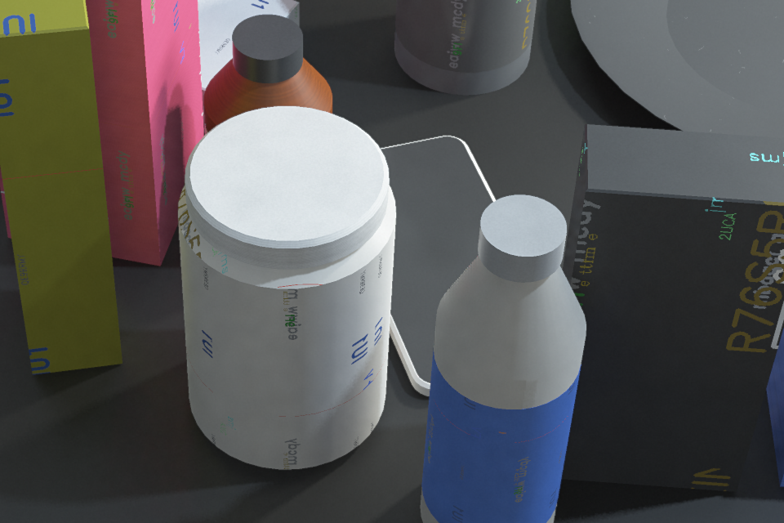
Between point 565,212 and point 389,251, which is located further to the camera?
point 565,212

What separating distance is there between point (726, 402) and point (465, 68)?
26.3 cm

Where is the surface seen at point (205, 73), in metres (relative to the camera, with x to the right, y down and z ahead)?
(-0.090, -0.090, 0.909)

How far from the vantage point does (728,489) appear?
2.573 feet

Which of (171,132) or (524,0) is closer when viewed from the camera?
(171,132)

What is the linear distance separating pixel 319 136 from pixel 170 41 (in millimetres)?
113

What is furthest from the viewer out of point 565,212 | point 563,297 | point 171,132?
point 565,212

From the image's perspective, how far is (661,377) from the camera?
0.735m

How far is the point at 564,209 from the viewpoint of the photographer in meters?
0.896

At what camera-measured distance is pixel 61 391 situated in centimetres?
80.9

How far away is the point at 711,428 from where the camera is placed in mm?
756

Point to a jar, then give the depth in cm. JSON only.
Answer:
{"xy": [287, 285], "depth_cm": 69.8}

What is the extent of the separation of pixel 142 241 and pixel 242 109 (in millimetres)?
88

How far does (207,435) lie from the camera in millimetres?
785

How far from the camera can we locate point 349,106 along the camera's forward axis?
37.02 inches

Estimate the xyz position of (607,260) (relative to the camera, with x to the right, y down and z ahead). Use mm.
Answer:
(79, 0, 690)

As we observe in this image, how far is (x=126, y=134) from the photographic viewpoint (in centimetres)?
80.4

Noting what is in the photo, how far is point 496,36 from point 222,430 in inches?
10.42
